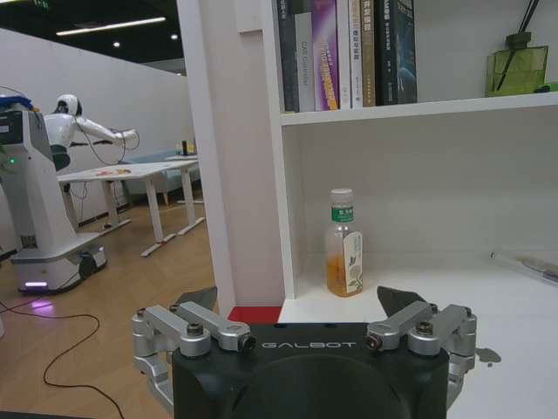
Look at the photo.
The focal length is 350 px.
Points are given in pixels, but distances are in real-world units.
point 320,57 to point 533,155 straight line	507 millimeters
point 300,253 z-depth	741 millimeters
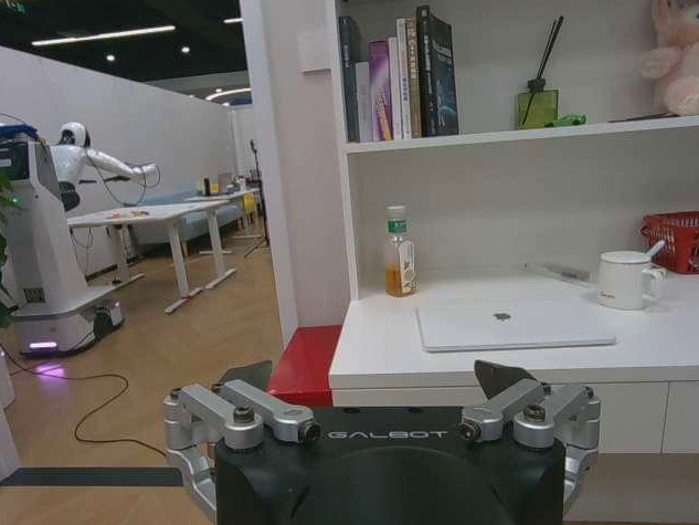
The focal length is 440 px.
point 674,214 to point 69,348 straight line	3001 millimeters
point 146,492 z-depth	1452 millimeters
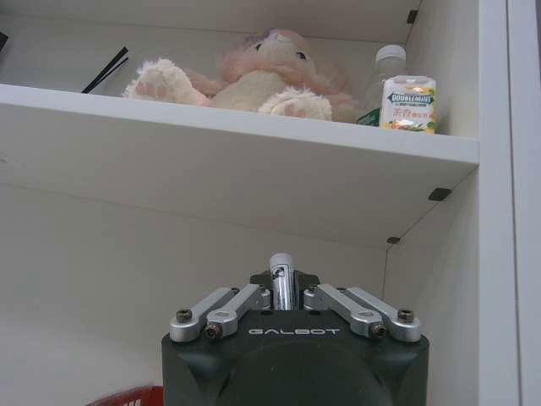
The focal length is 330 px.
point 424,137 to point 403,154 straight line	17 millimeters
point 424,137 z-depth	203 millimeters
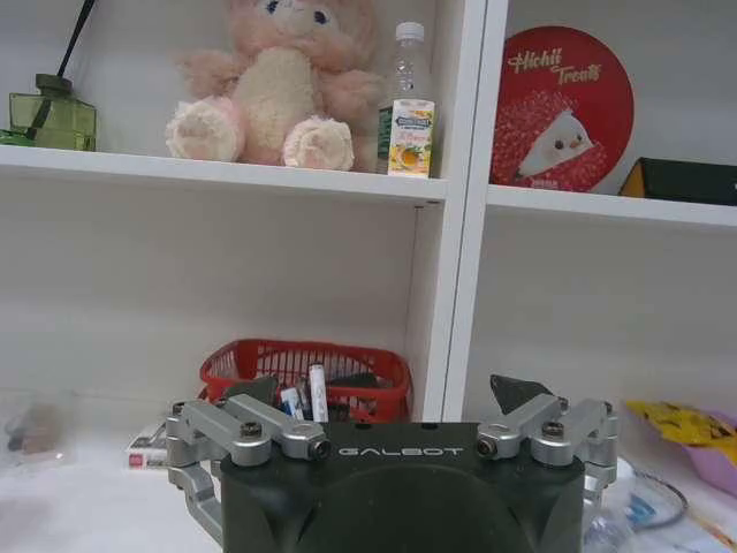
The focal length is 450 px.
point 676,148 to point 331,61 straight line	492 millimeters
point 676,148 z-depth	624 millimeters
